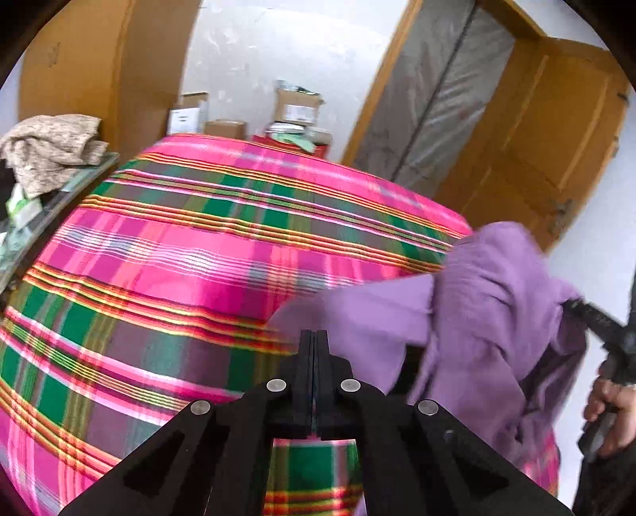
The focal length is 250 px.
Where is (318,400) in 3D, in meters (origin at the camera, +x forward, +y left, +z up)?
(0.073, -0.001, -0.042)

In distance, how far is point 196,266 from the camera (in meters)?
0.220

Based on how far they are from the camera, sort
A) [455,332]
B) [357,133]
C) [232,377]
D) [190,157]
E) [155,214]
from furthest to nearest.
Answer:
[357,133]
[190,157]
[155,214]
[232,377]
[455,332]

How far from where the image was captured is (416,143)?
4.476 ft

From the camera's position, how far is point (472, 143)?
4.087ft

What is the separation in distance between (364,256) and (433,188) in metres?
1.658

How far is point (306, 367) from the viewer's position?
0.293ft

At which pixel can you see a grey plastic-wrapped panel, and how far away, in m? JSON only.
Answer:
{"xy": [445, 95], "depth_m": 1.087}

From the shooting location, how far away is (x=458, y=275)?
16.1cm

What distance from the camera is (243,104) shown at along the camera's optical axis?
0.963 metres

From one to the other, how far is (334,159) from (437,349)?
49.37 inches

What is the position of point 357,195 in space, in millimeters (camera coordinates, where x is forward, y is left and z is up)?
(420, -73, 139)

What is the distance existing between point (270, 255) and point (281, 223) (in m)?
0.060

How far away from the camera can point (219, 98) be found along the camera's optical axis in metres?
0.928

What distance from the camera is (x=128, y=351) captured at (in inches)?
5.69

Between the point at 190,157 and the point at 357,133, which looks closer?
the point at 190,157

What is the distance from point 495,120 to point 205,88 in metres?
1.688

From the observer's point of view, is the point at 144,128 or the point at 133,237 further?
the point at 144,128
